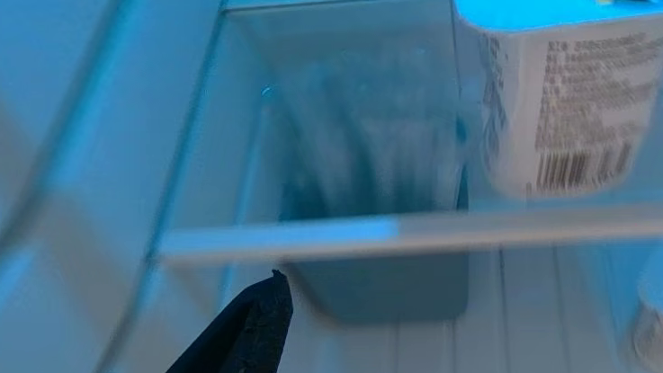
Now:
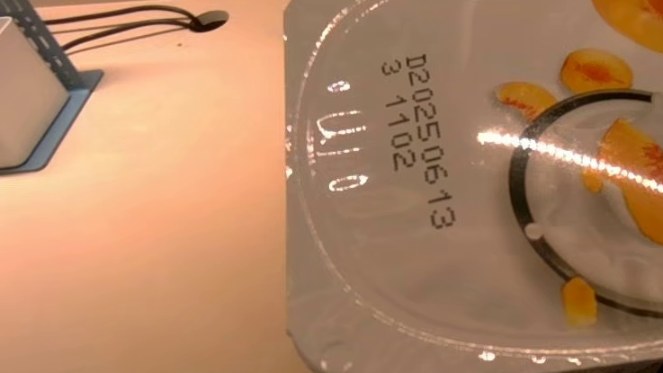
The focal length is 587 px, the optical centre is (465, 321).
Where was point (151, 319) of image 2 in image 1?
out of view
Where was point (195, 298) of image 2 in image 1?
out of view
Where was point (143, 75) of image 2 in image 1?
out of view
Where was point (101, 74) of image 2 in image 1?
out of view
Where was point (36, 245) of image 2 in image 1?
out of view
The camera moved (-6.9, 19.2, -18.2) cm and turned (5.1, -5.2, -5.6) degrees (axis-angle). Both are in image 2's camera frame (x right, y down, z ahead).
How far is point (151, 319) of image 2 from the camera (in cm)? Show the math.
Same point in image 1: out of view, so can't triangulate
Depth by eye: about 50.8 cm
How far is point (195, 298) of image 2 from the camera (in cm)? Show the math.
Same point in image 1: out of view, so can't triangulate
Depth by eye: about 51.6 cm
